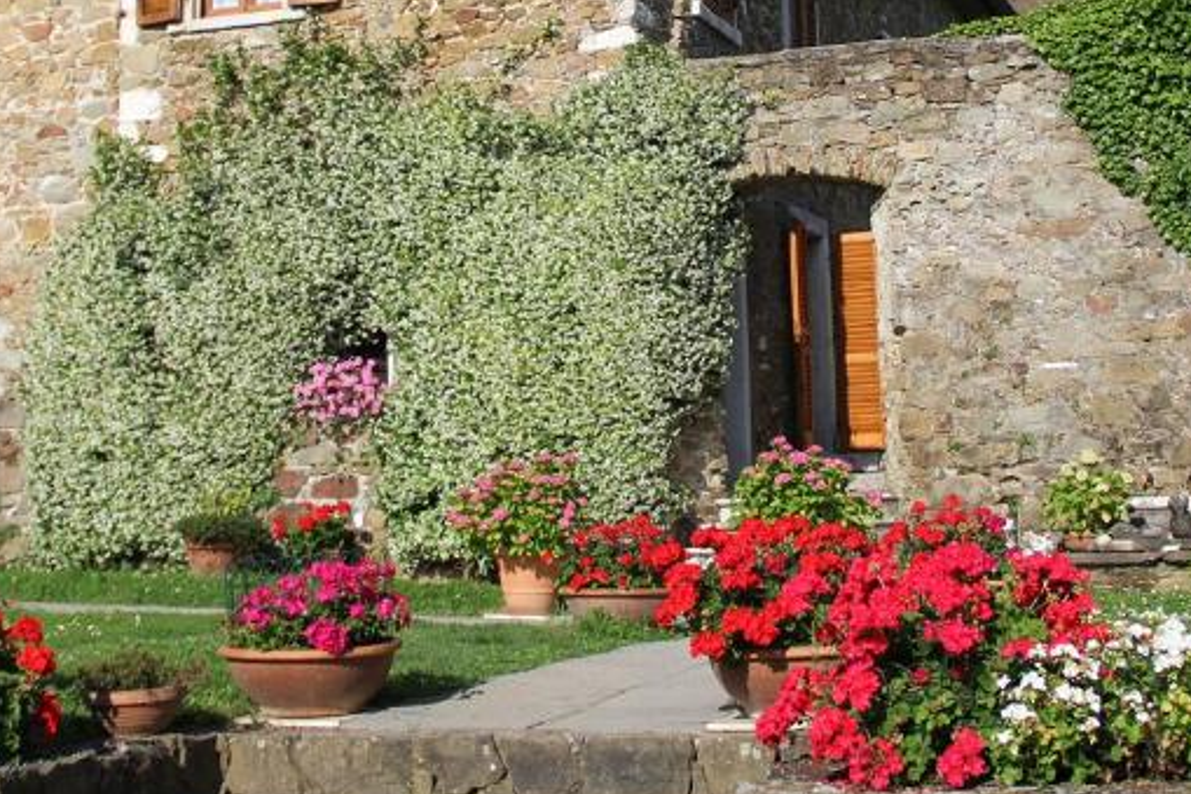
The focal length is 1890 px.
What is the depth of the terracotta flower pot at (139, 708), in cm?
682.8
